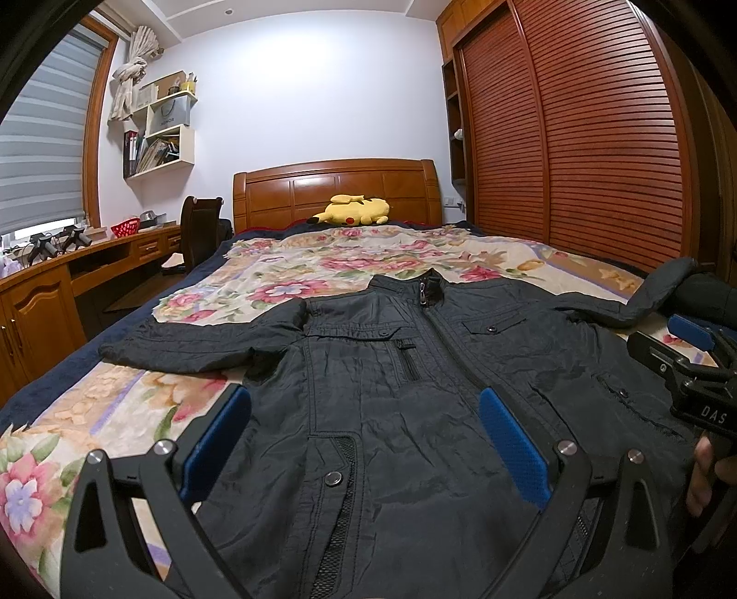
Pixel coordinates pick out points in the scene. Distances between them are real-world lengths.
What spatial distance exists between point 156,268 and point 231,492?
1.768 m

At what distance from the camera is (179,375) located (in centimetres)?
33.9

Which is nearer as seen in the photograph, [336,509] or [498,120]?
[336,509]

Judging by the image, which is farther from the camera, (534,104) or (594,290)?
(534,104)

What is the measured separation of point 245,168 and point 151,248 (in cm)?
88.2

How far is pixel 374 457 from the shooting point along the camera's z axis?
7.87 inches

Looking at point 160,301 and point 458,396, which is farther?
point 160,301

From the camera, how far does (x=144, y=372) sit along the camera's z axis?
0.344 metres

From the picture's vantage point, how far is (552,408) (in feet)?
0.701

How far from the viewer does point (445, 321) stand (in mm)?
472

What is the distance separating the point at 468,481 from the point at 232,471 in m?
0.184

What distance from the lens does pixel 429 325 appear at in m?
0.461

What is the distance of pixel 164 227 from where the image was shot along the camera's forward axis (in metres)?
1.571

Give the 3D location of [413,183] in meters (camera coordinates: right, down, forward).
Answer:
(0.341, -0.886, 1.895)

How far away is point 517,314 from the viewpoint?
45.1 centimetres

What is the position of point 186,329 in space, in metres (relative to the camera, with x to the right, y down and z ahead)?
(-0.339, 0.043, 0.455)

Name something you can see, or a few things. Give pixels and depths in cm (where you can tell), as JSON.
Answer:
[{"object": "bed", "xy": [322, 258]}, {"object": "black jacket", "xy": [391, 368], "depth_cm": 34.2}]

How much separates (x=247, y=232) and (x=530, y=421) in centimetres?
179.6
